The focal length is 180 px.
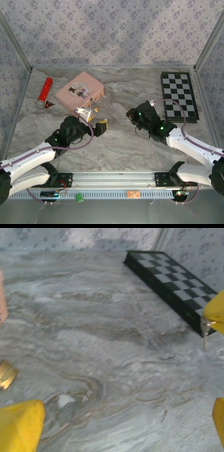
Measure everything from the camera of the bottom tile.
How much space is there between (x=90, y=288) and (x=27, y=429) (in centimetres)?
40.3

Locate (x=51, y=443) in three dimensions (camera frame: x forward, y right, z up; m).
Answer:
(0.215, -0.070, -0.120)

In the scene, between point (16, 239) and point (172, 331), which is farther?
point (16, 239)

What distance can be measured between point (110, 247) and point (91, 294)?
0.339 meters

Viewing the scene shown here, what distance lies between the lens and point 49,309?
36.4cm

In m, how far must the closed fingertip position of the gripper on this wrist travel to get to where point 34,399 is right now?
0.197

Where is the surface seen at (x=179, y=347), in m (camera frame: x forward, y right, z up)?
(0.388, 0.145, -0.017)

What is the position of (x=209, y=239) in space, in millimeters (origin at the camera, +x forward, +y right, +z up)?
(638, 355, 369)

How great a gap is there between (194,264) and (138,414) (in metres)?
0.671

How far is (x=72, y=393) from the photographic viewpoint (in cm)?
26.3

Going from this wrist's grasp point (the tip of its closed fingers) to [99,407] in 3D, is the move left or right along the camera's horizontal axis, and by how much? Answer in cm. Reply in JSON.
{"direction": "left", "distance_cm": 2.6}

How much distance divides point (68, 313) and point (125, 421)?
23.0 cm

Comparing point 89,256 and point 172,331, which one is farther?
point 89,256

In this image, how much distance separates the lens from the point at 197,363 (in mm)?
370

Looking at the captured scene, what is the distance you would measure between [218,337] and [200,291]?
0.496ft

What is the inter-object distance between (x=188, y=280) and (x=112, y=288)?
0.252m

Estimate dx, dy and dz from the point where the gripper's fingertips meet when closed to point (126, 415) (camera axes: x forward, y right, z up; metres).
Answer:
(0.167, 0.013, -0.073)

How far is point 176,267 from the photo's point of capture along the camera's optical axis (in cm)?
59.3

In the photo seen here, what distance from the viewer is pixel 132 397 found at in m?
0.281

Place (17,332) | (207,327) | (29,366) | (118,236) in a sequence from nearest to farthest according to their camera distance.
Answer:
1. (207,327)
2. (29,366)
3. (17,332)
4. (118,236)

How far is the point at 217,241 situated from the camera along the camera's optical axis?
0.618 m

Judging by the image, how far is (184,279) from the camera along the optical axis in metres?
0.548

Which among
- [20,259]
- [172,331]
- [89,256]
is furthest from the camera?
[89,256]

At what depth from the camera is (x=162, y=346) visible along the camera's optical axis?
1.235 feet

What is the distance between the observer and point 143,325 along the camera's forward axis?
1.335 ft

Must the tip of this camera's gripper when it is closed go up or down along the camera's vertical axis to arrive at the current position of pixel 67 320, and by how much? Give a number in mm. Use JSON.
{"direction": "up", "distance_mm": 73}

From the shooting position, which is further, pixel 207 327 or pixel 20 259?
pixel 20 259
